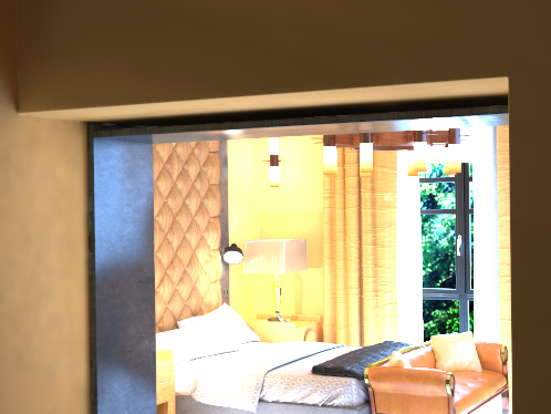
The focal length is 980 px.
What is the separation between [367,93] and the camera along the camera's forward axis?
432 cm

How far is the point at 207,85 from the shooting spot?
446 cm

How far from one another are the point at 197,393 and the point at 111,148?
229 centimetres

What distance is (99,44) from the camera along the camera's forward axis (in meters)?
4.74

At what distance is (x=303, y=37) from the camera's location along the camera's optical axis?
4.24 metres

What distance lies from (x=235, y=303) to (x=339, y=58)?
5.43 metres

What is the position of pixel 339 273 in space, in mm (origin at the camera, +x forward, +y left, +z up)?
(9147, -595, -625)

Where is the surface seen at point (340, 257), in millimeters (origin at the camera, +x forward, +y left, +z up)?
(9140, -604, -470)

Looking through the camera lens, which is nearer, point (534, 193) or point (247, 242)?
point (534, 193)

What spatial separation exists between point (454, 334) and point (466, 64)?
432 centimetres

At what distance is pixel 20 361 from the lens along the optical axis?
4.95 meters

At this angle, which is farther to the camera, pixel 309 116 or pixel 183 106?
pixel 309 116

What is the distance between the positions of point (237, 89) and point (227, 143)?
476 cm

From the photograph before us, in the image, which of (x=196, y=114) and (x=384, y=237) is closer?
(x=196, y=114)

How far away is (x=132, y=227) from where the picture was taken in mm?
5750

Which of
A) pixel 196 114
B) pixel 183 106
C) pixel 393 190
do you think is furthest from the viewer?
pixel 393 190

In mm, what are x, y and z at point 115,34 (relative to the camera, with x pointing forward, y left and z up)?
(4693, 760, 818)

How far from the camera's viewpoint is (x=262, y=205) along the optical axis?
32.1 feet

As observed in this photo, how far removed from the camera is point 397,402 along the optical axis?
6.68m

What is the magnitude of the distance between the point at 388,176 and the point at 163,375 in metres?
3.10

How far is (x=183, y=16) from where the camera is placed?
4.52 meters

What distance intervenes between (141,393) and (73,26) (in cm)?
223

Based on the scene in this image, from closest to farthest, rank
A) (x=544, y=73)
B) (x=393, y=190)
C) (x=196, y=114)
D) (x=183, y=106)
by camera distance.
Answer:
(x=544, y=73), (x=183, y=106), (x=196, y=114), (x=393, y=190)
